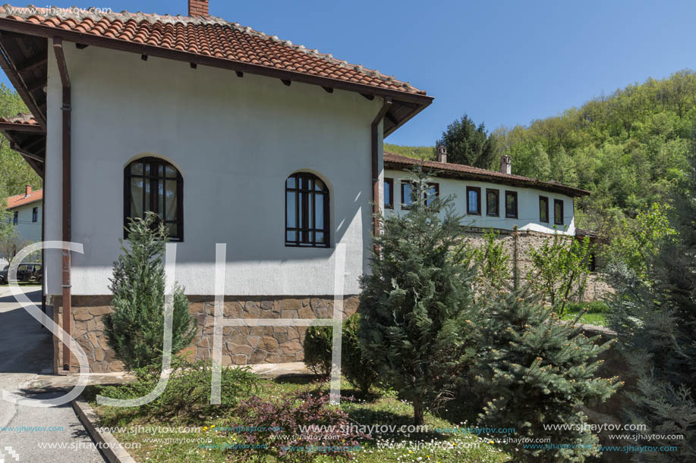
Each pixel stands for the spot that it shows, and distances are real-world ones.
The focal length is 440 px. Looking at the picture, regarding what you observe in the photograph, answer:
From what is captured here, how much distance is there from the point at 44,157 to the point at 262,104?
813 centimetres

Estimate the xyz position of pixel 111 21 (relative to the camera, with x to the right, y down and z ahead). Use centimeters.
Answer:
(-438, -389, 809)

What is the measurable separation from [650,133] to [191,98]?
45149mm

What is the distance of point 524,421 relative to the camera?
3.50 m

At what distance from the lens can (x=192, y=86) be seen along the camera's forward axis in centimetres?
811

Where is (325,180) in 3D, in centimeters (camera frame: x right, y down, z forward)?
(-46, -105, 906)

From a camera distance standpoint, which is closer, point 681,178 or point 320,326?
point 681,178

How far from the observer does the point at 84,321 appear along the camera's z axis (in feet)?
23.8

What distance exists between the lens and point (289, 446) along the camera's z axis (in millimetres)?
3945

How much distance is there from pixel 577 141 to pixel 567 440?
5373 cm

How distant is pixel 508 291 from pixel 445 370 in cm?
149

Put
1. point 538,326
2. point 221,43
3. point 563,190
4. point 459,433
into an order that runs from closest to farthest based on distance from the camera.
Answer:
point 538,326 → point 459,433 → point 221,43 → point 563,190

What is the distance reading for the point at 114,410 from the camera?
209 inches

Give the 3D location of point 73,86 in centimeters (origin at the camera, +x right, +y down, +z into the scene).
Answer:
(-457, -241, 728)

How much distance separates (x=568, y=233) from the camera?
26.4 metres

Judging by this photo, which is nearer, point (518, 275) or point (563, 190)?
point (518, 275)

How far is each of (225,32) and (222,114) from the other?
3046mm

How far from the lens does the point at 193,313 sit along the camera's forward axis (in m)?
7.88

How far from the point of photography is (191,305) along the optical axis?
7844 mm

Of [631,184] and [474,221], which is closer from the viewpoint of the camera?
[474,221]

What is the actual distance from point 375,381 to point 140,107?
611 centimetres

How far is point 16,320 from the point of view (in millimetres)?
14023

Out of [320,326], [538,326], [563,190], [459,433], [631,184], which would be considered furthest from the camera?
[631,184]
